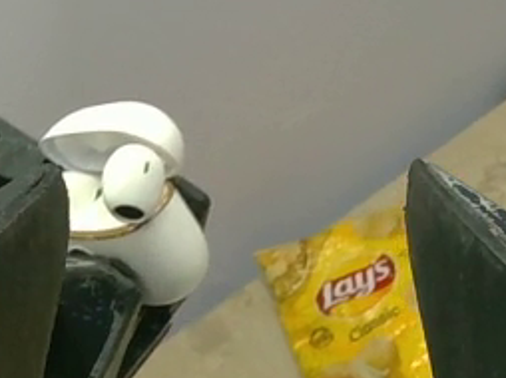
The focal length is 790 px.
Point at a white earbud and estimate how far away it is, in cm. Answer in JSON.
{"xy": [134, 174], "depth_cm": 18.5}
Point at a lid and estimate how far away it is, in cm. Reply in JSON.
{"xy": [80, 142], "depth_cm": 21.0}
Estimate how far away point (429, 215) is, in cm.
12.9
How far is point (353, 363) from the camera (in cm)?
70.0
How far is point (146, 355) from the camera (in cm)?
26.5
